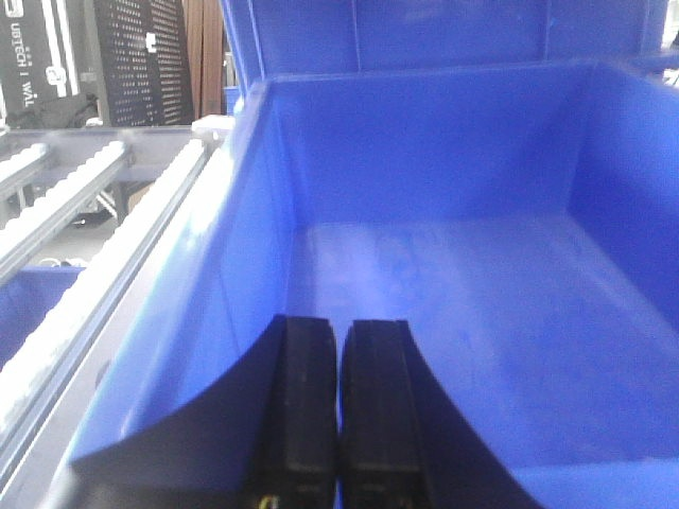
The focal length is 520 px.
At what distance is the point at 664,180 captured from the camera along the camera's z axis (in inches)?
16.34

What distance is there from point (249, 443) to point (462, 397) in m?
0.326

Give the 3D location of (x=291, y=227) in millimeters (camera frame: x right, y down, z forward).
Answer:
(-37, -5, 552)

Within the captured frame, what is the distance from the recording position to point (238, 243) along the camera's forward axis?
29.0 centimetres

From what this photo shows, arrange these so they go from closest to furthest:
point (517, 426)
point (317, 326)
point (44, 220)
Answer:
1. point (317, 326)
2. point (517, 426)
3. point (44, 220)

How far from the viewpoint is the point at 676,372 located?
0.371 m

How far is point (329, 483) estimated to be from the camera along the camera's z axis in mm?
76

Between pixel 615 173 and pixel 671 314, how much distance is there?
13.9cm

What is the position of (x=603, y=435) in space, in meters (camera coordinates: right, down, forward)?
(0.175, 0.129, 0.333)

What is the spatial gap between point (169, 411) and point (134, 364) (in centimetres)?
1.9

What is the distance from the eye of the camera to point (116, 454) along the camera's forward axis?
6.6cm

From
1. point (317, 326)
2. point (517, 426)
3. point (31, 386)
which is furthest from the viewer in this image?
point (31, 386)

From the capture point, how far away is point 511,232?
552 mm

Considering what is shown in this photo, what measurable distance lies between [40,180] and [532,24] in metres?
0.909

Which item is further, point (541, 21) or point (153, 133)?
point (153, 133)

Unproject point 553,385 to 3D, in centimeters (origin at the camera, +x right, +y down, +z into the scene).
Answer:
(15.9, 10.8, 37.1)

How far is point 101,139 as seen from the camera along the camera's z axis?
1.019 metres

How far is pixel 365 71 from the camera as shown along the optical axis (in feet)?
1.768

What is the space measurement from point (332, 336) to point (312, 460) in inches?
1.32

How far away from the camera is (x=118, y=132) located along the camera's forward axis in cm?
102.2

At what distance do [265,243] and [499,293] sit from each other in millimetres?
217

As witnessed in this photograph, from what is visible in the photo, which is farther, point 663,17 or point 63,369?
point 663,17

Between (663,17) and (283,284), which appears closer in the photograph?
(283,284)
